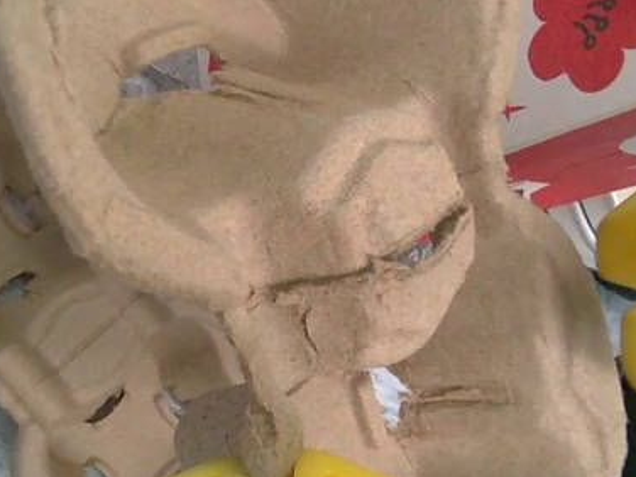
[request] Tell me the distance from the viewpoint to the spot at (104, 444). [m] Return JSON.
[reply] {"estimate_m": 0.271}
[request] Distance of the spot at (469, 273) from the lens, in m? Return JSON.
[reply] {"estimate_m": 0.137}
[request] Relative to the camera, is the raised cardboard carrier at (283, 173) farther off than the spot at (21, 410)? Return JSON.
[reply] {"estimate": false}
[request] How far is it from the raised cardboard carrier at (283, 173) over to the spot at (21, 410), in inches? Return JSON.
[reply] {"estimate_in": 6.9}
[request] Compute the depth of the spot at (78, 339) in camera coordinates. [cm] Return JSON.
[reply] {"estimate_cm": 23.3}
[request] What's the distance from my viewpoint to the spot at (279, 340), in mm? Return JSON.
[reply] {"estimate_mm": 92}
